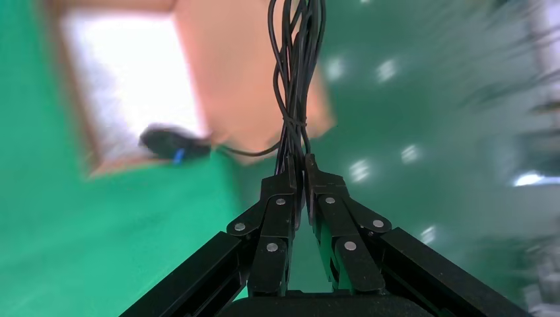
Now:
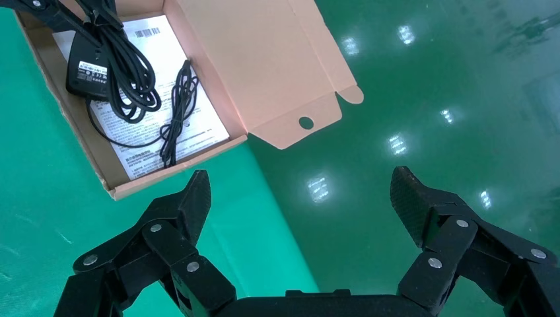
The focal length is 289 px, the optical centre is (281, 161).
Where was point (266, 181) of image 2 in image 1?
[235, 185]
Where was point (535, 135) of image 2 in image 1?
[479, 184]
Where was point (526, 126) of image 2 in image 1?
[473, 175]
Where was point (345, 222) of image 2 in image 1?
[299, 234]
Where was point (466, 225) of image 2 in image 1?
on the gripper
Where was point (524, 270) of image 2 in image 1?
on the gripper
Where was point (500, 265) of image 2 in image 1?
on the gripper
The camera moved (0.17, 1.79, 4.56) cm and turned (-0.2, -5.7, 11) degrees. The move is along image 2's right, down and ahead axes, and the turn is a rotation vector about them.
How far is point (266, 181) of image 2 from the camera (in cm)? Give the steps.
In image 1: (235, 185)
Lens distortion: small
With the camera's turn undone = (235, 185) rotated by (0.2, 5.7, -11) degrees = (269, 189)
Disparity in y = 189 - 181 = 8 px, too small to triangulate
Estimated depth ≈ 45.4 cm
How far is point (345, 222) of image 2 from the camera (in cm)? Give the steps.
In image 1: (299, 234)
Lens distortion: small
With the camera's turn undone = (299, 234) rotated by (0.2, 5.7, -11) degrees = (342, 226)
Disparity in y = 226 - 222 = 4 px, too small to triangulate
Estimated depth ≈ 51.5 cm
